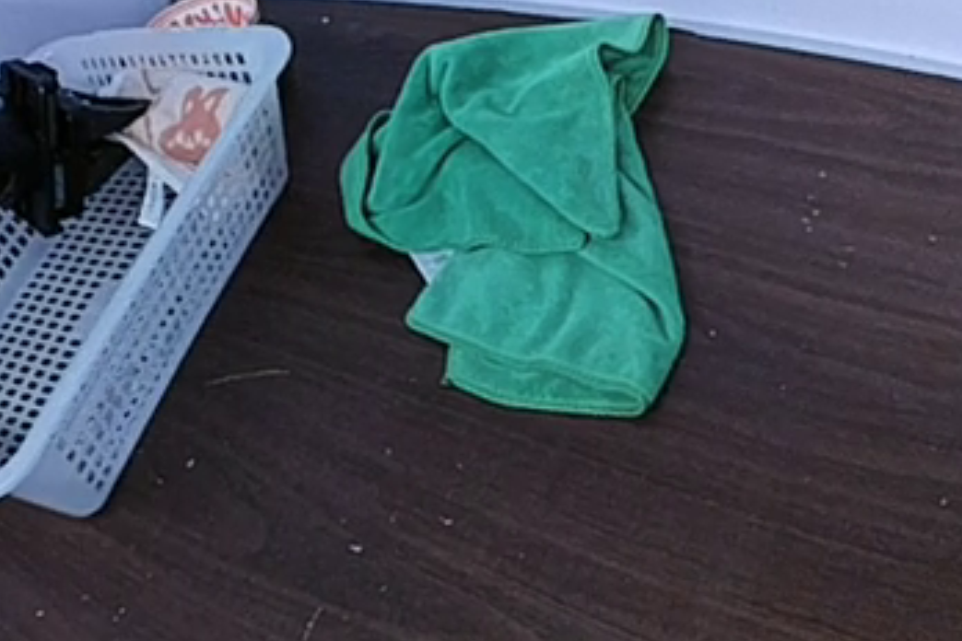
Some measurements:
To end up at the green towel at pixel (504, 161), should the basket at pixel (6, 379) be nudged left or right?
right

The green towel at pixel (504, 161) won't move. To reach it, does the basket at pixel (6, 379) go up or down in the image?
up

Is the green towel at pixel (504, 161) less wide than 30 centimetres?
yes

